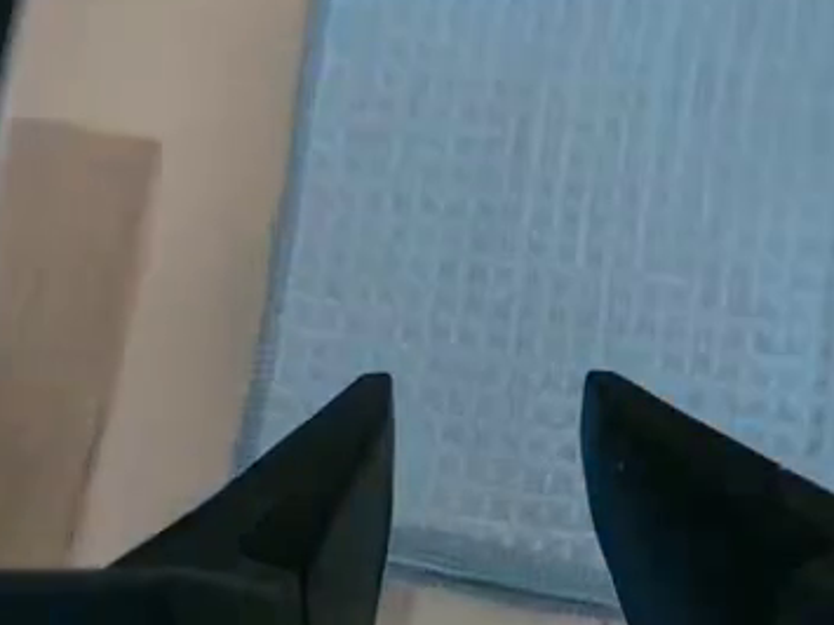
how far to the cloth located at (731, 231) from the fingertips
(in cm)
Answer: 9.2
